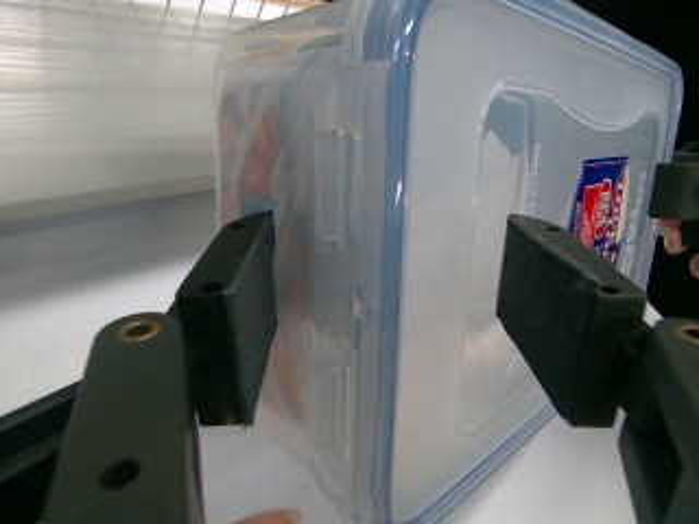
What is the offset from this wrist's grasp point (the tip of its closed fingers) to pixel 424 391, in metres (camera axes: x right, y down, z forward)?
(0.008, 0.033, 0.015)

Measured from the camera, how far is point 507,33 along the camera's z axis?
0.112 metres

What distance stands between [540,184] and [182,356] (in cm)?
13.3

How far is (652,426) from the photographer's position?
7.0 cm

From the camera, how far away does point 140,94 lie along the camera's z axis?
0.907 ft

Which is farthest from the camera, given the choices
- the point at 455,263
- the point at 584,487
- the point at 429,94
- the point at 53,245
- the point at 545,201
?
the point at 584,487

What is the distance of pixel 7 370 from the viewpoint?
168 millimetres

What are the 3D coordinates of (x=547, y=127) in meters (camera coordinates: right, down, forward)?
(0.063, -0.043, 0.150)

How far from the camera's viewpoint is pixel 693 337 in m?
0.072

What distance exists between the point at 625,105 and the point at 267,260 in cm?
17.1

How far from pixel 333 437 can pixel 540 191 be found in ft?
0.347

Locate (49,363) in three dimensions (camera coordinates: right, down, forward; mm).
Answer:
(-111, 38, 176)

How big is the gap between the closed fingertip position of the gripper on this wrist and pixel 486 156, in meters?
0.038

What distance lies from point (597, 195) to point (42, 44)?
29.2cm

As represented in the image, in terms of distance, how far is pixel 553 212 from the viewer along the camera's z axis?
0.559 ft

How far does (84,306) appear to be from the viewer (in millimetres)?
195

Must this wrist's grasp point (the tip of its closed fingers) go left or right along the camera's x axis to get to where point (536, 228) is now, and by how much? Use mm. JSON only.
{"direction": "right", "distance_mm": 28}

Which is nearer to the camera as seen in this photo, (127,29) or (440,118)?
(440,118)

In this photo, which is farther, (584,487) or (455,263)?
(584,487)

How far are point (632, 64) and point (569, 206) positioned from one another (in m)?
0.066

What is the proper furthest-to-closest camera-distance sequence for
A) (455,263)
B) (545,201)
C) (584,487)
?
(584,487) > (545,201) > (455,263)

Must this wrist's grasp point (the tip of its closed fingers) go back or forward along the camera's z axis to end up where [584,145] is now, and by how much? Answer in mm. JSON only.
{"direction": "forward", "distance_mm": 63}

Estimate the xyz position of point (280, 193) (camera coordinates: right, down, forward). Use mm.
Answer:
(-16, -16, 114)

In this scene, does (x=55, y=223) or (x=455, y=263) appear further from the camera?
(x=55, y=223)

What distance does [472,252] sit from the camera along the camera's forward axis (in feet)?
0.419

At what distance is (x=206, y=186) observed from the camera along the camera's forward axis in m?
0.271

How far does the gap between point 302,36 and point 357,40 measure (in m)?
0.022
